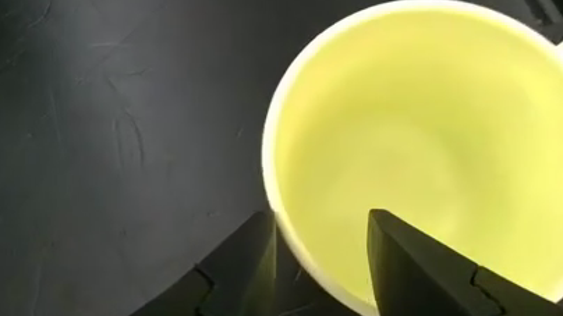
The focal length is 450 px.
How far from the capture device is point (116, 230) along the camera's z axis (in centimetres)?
20.4

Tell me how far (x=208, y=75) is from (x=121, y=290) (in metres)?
0.107

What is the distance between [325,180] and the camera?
167mm

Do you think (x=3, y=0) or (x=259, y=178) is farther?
(x=3, y=0)

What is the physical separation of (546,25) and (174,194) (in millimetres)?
200

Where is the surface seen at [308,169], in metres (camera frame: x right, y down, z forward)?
(0.010, 0.004, 0.167)

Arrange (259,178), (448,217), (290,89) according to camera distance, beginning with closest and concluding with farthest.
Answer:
(290,89), (448,217), (259,178)

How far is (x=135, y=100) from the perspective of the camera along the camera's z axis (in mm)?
220

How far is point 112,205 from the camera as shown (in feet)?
0.680

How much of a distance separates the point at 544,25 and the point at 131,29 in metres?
0.208

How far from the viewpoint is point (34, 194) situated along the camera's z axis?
21.0 centimetres

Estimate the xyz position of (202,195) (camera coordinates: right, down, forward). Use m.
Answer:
(-0.036, 0.017, 0.207)

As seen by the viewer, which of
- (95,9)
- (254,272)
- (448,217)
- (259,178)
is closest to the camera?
(254,272)

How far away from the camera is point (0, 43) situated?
0.753 ft

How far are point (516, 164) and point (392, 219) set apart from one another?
0.061m

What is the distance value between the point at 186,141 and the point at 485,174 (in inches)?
5.16

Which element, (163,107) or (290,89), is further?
(163,107)

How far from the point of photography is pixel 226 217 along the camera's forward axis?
8.04 inches

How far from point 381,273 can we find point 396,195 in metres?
0.076

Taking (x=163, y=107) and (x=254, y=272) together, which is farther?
(x=163, y=107)

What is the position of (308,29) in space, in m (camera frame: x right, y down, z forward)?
(0.014, -0.065, 0.226)

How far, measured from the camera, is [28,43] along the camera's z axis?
229 mm

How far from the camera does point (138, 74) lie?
22.3cm
